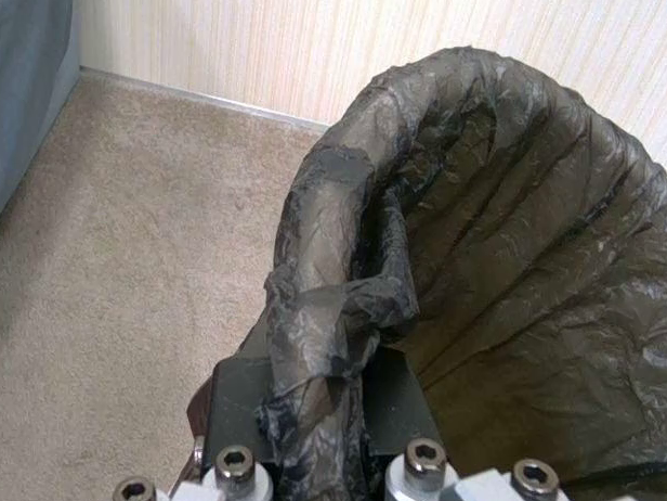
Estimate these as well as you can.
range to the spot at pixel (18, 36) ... 19.2 in.
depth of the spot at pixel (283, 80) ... 34.9 in.
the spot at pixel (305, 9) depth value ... 32.7 in.
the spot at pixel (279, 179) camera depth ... 32.4 in.
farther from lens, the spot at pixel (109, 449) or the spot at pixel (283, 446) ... The spot at pixel (109, 449).
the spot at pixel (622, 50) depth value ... 35.1 in.
